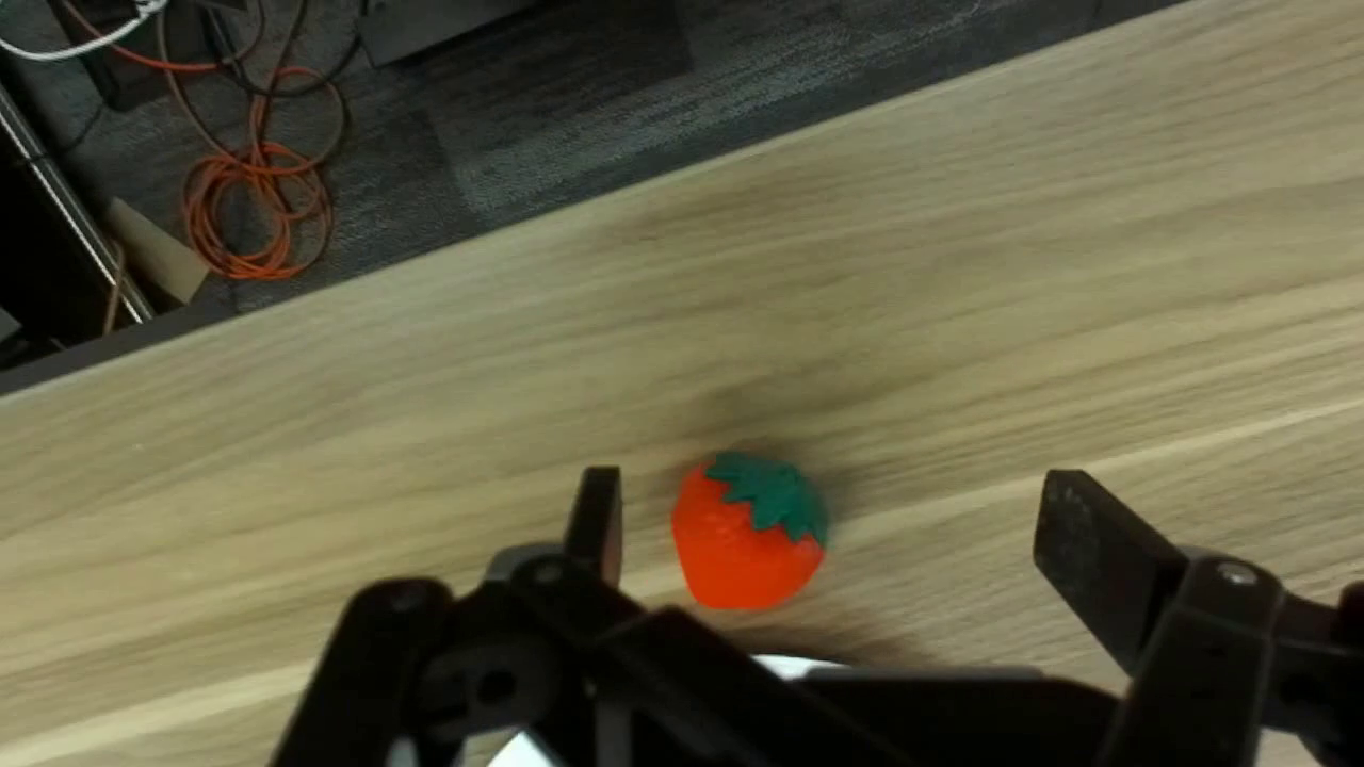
the strawberry toy located at column 740, row 542_width (inches)	1.8
the strawberry toy located at column 740, row 542 range from camera (inches)	8.4
